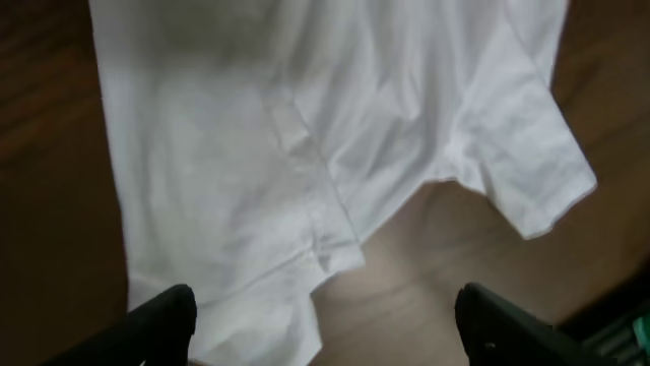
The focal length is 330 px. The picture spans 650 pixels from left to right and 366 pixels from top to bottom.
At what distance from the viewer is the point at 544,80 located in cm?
25.6

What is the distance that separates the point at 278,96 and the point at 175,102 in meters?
0.07

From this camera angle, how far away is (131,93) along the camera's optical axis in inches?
8.75

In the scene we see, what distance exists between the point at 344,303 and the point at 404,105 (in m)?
0.17

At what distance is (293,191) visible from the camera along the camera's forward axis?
25.1cm

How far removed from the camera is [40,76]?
213 mm

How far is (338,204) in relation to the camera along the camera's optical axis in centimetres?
25.8

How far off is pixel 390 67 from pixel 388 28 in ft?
0.09

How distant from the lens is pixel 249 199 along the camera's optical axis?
248 millimetres

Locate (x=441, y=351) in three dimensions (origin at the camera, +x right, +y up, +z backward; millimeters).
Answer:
(105, -154, -302)

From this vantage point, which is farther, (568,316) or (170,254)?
(568,316)

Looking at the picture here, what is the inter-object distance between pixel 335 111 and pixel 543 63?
167mm

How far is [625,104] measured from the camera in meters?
0.27

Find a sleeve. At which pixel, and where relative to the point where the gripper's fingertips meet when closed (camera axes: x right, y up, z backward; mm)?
(528, 153), offset (165, 59, -171)

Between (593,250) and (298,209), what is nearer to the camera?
(298,209)

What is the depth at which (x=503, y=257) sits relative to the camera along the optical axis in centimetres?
28.7

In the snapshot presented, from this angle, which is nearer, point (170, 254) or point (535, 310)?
point (170, 254)

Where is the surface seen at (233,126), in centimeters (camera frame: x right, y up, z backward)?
(-6.7, 4.1, -23.5)
